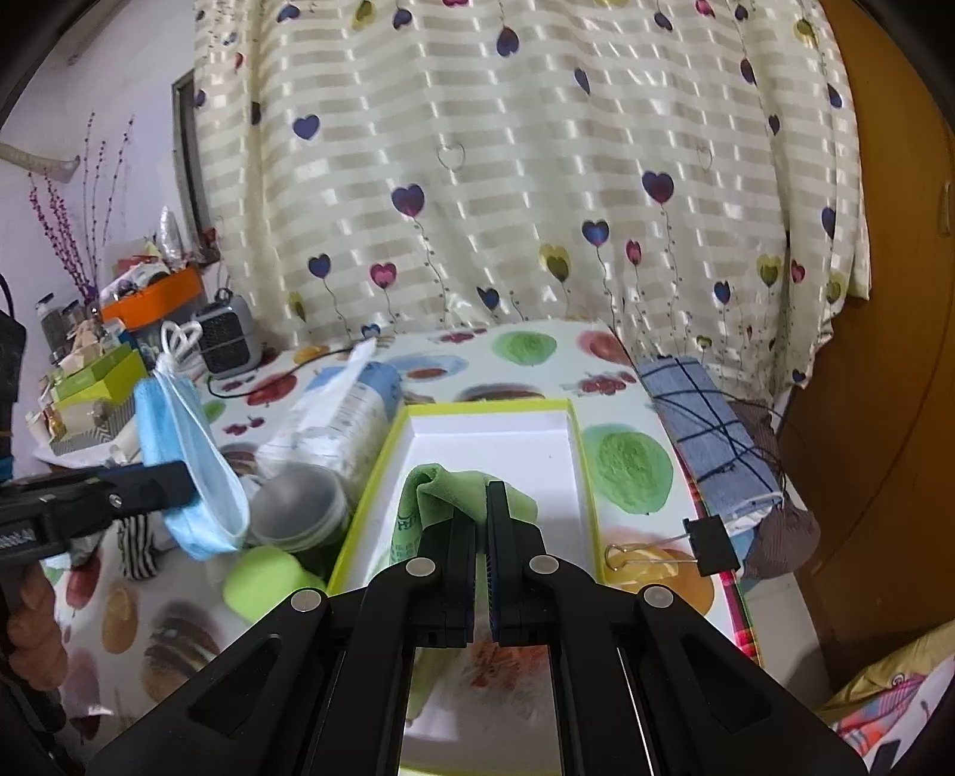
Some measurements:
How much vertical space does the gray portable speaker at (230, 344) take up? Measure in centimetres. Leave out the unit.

12.4

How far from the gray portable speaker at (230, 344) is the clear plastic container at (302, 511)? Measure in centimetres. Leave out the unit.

46.7

